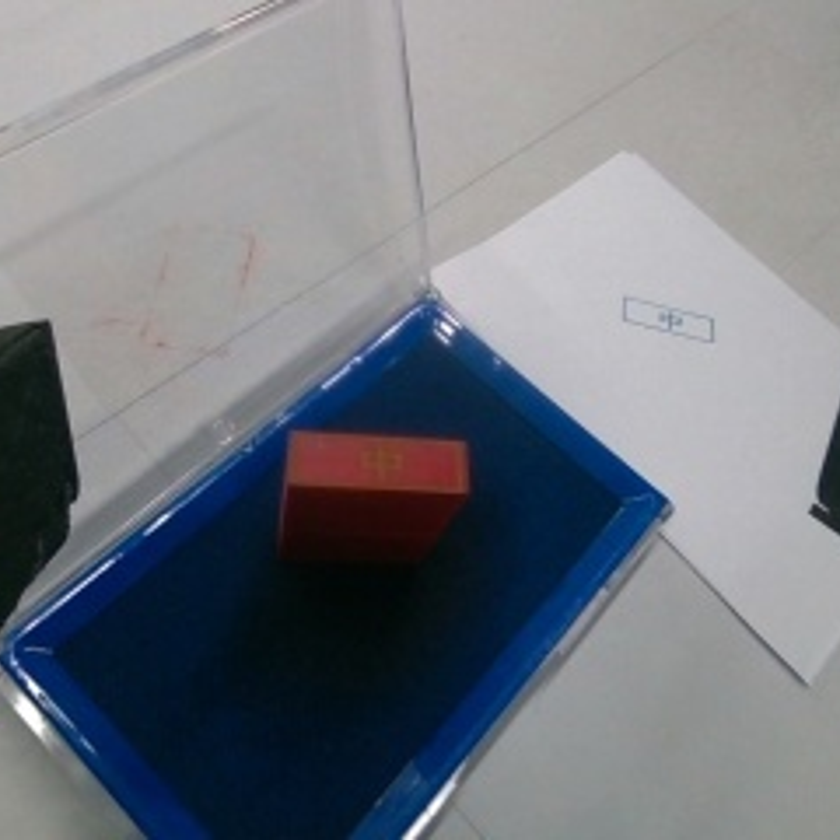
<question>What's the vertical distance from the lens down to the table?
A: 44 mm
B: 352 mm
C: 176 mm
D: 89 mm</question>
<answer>C</answer>
